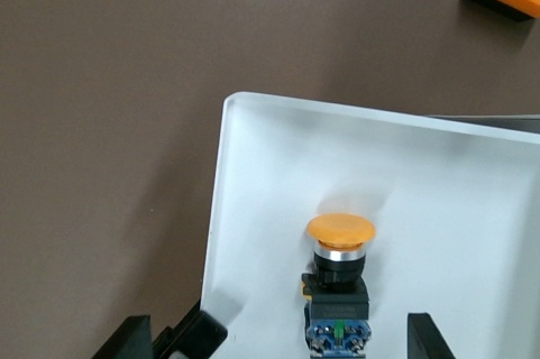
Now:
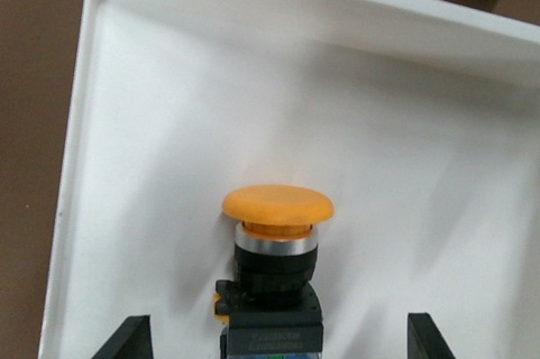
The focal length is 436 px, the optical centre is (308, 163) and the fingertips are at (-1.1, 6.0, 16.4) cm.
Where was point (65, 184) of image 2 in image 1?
[213, 215]
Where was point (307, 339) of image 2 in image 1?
[359, 311]
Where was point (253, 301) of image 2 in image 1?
[325, 287]
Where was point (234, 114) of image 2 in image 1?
[313, 169]
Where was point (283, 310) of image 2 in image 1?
[344, 293]
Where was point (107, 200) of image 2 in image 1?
[235, 224]
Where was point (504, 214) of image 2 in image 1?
[503, 231]
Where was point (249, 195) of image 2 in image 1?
[323, 223]
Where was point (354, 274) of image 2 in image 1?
[392, 270]
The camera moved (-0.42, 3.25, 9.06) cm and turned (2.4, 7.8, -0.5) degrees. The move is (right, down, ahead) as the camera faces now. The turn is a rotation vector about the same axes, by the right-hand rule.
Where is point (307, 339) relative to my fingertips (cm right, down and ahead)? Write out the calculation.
Same point in image 1: (359, 311)
Lens distortion: small
With the camera's turn undone = (359, 311) rotated by (-2.4, -7.8, 0.5) degrees = (298, 331)
Shift in x = 298 − 307 = -9 px, too small to triangulate
Estimated depth ≈ 14.6 cm
Right of the camera = (x − centre x) × depth ÷ focal length = (307 − 308) × 14.6 ÷ 436 = 0.0 cm
Down from the camera = (y − centre y) × depth ÷ focal length = (339 − 163) × 14.6 ÷ 436 = 5.9 cm
Offset = (right, down, depth) − fingertips = (0.0, 5.9, 14.6) − (-1.1, 6.0, 16.4) = (1.1, -0.1, -1.8) cm
Between the fingers? yes
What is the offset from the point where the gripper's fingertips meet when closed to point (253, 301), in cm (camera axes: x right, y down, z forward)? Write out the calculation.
Same point in image 1: (325, 287)
Lens distortion: small, but there's too little parallax to triangulate reliably
Estimated depth ≈ 15.1 cm
Right of the camera = (x − centre x) × depth ÷ focal length = (253 − 308) × 15.1 ÷ 436 = -1.9 cm
Down from the camera = (y − centre y) × depth ÷ focal length = (301 − 163) × 15.1 ÷ 436 = 4.8 cm
Offset = (right, down, depth) − fingertips = (-1.9, 4.8, 15.1) − (-1.1, 6.0, 16.4) = (-0.8, -1.2, -1.3) cm
Between the fingers? maybe
